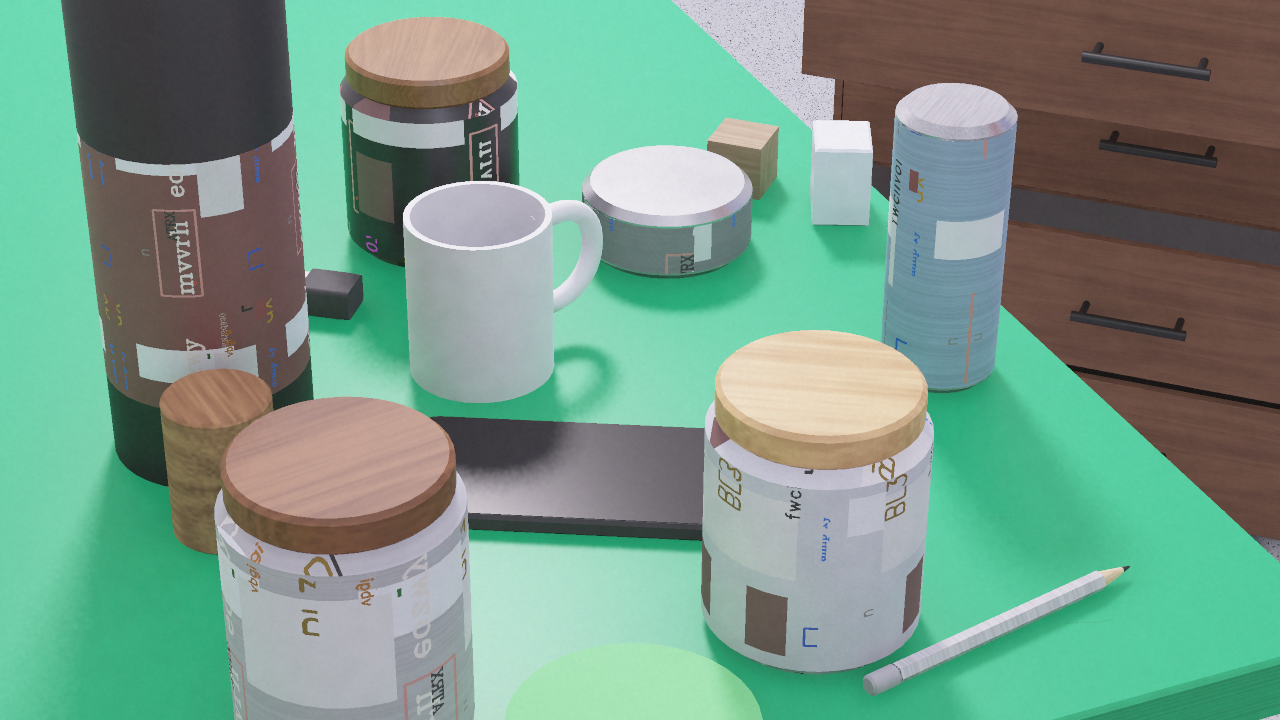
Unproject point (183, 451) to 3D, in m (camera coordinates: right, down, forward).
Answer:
(-0.183, 0.037, 1.009)

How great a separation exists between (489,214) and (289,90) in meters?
0.16

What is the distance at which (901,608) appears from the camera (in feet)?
3.16

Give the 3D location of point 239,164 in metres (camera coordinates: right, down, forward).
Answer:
(-0.160, -0.078, 1.004)

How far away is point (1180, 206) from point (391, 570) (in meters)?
1.88

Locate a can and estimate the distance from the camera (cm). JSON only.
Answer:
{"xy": [948, 231], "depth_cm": 109.7}

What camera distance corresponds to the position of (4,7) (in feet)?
4.98

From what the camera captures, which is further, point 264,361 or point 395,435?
point 264,361

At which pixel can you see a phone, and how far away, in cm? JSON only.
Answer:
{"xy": [580, 477], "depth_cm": 106.9}

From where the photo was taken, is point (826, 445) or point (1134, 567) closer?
point (826, 445)

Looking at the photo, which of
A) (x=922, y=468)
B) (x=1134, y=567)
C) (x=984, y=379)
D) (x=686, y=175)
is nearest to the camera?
(x=922, y=468)

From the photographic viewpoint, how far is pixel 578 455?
3.555 feet

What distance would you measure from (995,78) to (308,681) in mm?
1663

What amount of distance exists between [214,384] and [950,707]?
324mm

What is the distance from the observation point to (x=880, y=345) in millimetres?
966

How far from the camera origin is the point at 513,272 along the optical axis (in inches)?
43.53

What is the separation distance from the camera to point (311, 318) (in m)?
1.20

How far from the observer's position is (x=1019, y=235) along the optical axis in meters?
2.61

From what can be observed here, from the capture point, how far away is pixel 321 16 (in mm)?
1510
